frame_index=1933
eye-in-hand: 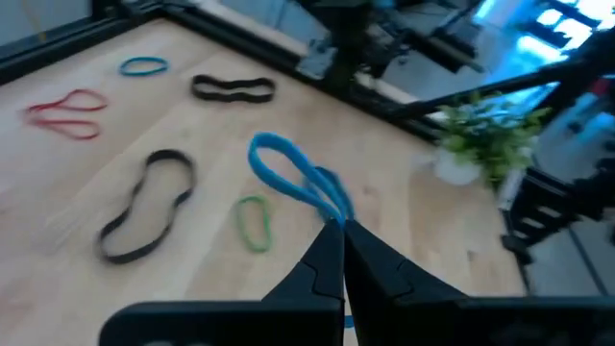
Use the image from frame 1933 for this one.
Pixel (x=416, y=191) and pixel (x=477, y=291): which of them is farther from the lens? Looks like pixel (x=416, y=191).
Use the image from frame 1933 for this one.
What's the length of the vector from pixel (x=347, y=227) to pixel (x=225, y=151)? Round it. 34 cm or so.
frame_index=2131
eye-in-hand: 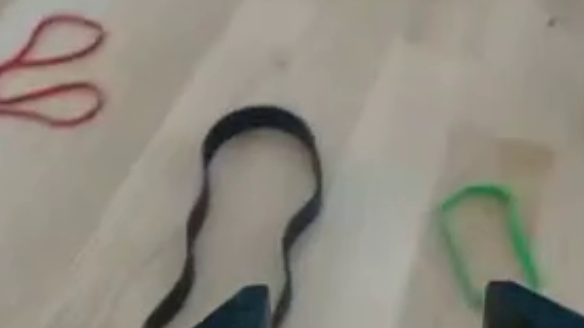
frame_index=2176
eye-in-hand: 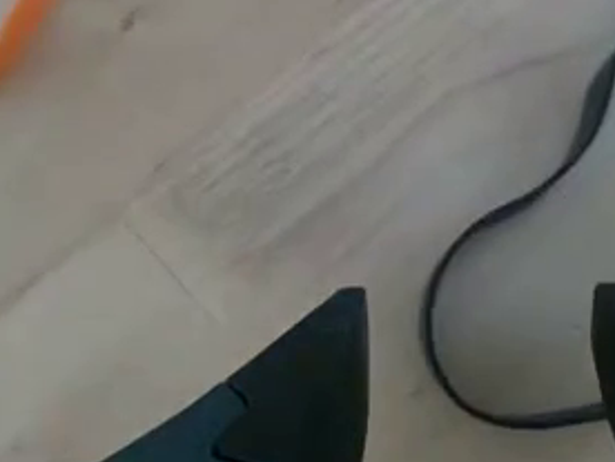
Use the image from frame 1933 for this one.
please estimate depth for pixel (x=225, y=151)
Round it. The depth is 41 cm.
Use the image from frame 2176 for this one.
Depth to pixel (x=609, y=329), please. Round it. Roughly 9 cm.
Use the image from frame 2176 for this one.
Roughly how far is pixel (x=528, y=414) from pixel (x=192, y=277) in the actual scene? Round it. That's roughly 7 cm.
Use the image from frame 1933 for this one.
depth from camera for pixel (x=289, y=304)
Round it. 4 cm, roughly.
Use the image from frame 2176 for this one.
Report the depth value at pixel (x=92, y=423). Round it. Looks like 14 cm.
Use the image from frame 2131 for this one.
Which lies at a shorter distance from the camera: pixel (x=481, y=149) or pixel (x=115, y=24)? I'd say pixel (x=481, y=149).
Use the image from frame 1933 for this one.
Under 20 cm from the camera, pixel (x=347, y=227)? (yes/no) Yes
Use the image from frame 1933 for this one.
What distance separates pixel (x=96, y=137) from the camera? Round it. 35 cm or so.
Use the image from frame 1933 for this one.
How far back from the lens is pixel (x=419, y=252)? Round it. Close to 41 cm.
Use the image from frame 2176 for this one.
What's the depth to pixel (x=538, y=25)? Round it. 14 cm, roughly.
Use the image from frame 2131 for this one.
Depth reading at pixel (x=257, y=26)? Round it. Somewhere near 39 cm.
